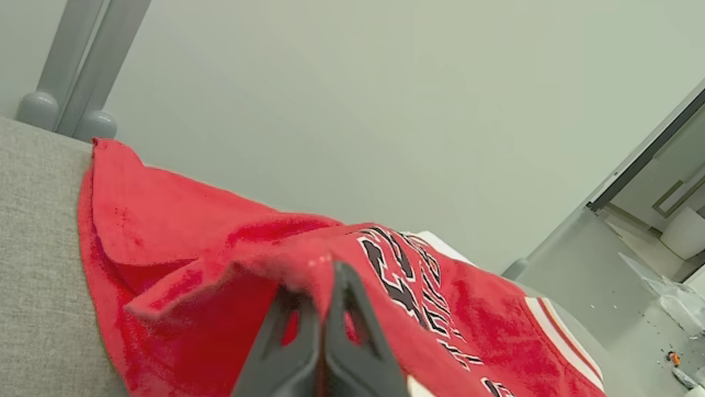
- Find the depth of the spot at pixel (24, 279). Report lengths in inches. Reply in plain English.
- Close to 8.0 inches.
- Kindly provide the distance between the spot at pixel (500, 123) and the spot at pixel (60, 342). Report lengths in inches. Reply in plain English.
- My estimate is 32.6 inches.
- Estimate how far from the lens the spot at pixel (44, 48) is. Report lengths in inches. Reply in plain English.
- The camera is 22.0 inches from the spot at pixel (44, 48).
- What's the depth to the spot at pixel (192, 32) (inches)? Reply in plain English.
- I'd say 24.3 inches.
